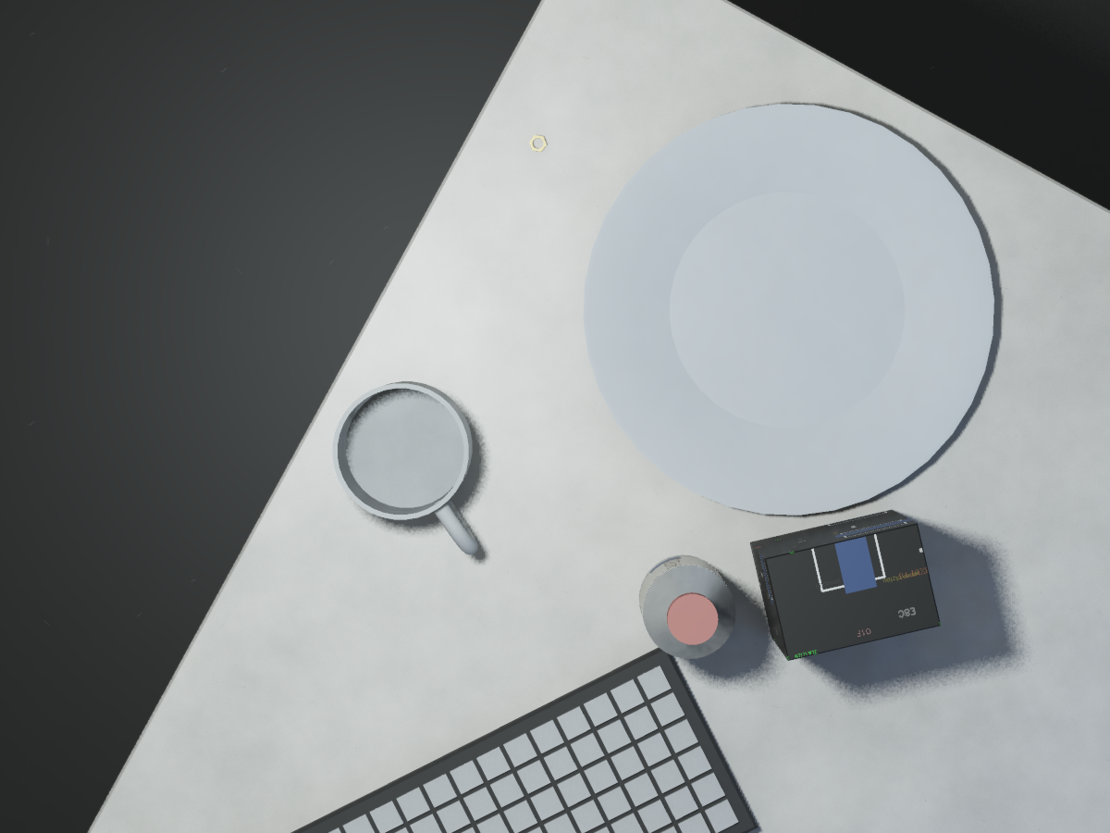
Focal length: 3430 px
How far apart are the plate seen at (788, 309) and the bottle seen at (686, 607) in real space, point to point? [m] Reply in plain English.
About 0.24 metres apart.
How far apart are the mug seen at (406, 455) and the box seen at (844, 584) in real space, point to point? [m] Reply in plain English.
About 0.32 metres apart.
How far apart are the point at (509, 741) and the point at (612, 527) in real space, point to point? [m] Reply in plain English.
About 0.15 metres apart.
